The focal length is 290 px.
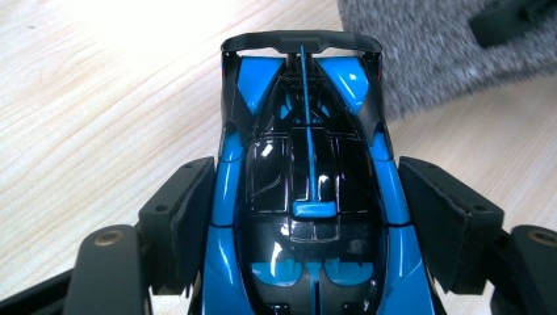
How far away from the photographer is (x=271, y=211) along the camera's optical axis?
0.085 meters

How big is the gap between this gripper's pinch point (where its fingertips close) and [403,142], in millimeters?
109

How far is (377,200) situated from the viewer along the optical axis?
85 mm

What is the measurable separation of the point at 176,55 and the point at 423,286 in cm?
20.6

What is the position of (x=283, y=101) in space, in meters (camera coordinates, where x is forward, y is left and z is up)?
(0.096, -0.001, 0.019)

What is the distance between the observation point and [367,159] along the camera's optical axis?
8.9 centimetres

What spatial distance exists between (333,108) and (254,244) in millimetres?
50

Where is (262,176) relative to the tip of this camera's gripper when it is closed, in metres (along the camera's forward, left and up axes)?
(-0.024, 0.015, 0.002)

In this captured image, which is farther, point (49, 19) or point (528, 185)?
point (49, 19)

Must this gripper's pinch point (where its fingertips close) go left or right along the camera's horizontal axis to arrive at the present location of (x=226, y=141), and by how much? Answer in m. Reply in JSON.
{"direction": "left", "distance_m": 0.027}

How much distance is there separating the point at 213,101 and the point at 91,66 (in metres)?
0.093

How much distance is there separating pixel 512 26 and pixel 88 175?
0.791ft

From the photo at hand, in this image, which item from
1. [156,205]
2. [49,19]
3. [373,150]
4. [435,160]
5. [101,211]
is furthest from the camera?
[49,19]

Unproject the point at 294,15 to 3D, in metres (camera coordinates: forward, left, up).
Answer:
(0.228, -0.013, 0.115)

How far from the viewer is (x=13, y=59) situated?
201 millimetres

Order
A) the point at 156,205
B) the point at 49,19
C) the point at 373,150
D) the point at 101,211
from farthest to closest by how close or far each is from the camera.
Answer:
the point at 49,19
the point at 101,211
the point at 373,150
the point at 156,205

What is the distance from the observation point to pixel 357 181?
8.6cm

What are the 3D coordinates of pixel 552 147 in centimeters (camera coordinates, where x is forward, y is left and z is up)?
(19.5, -18.8, 0.7)

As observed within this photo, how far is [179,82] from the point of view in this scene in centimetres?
20.0

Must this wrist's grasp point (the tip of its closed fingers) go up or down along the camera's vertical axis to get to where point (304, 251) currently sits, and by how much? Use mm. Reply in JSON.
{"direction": "down", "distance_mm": 19}

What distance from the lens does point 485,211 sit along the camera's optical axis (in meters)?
0.060

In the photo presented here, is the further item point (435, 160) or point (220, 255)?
point (435, 160)

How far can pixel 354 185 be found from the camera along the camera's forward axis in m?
0.086

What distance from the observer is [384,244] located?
0.082m

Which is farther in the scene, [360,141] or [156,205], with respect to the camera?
[360,141]
